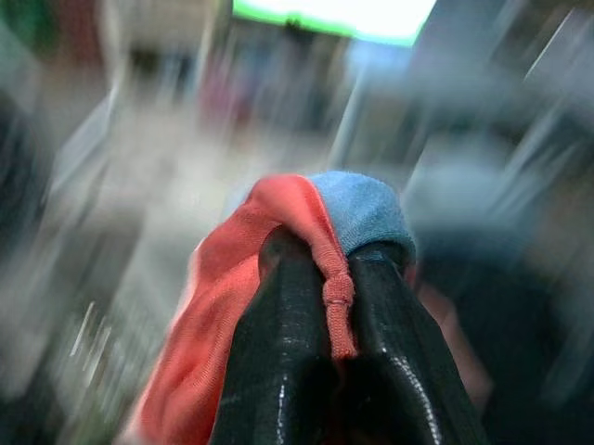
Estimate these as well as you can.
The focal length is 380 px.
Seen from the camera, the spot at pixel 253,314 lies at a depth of 0.063 m.
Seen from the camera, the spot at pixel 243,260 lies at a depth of 0.108 m.
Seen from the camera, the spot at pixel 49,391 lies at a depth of 0.821 m.
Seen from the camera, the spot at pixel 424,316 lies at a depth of 0.064 m.
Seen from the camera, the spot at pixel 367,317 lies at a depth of 0.061 m.
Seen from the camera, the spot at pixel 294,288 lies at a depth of 0.064 m.
